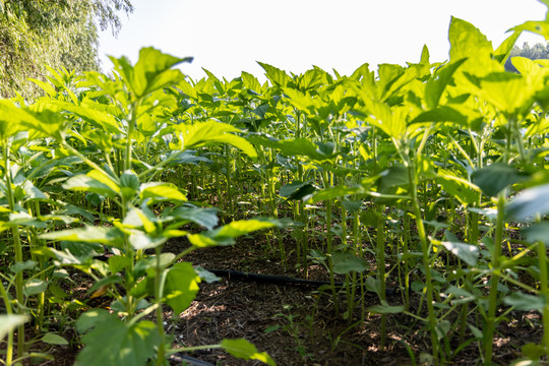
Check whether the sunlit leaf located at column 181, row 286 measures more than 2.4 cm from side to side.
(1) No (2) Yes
2
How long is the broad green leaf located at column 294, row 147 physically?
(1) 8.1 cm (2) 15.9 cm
2
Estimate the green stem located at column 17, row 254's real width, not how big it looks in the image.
1.1 cm
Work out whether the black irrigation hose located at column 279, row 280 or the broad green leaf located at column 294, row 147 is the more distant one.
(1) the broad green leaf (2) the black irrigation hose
2
